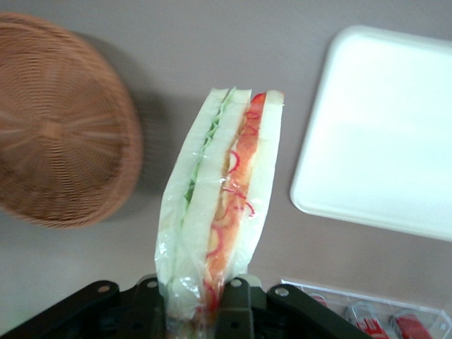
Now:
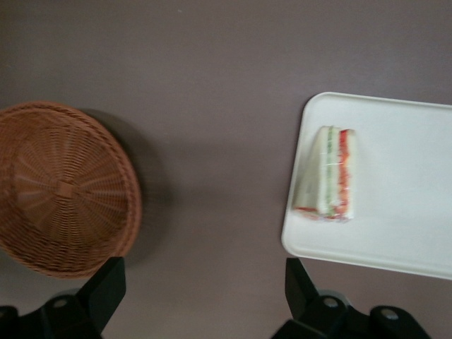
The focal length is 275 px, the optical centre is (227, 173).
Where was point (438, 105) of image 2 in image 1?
out of view
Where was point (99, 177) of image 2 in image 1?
[89, 116]
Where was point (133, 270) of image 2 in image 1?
[128, 221]
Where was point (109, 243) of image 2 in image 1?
[102, 191]
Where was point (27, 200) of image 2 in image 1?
[4, 139]
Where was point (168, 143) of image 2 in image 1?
[171, 80]
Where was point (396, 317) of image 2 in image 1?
on the gripper
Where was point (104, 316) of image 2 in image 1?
on the gripper
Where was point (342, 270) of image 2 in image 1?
[349, 229]
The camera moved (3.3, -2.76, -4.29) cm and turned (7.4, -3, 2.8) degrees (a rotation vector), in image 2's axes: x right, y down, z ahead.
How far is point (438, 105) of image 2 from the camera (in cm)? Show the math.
Same point in image 1: out of view, so can't triangulate
Depth by eye: about 39.5 cm
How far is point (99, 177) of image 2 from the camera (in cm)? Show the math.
Same point in image 1: (89, 116)
Lens distortion: small
With the camera's turn undone = (89, 116) rotated by (-7.4, 3, -2.8) degrees = (107, 159)
Shift in y = 159 - 177 = -18 px
Pixels from centre = 159 - 173 = -14 px
Depth = (focal length * move down - pixels from centre * move ahead) / shift = (275 * (-2.76) - (-14) * (-4.29)) / (-18) = (-759 - 60.06) / (-18) = -819.06 / (-18) = 45.5 cm
